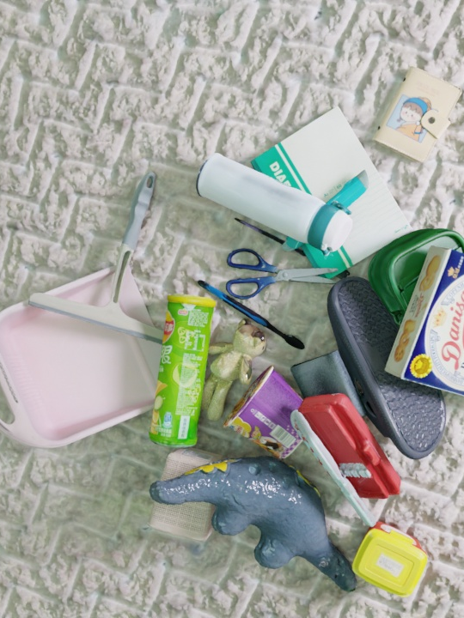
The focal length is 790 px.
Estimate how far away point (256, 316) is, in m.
1.16
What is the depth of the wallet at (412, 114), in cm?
110.4
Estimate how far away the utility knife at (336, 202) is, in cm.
111.7
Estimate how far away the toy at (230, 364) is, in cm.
115.6
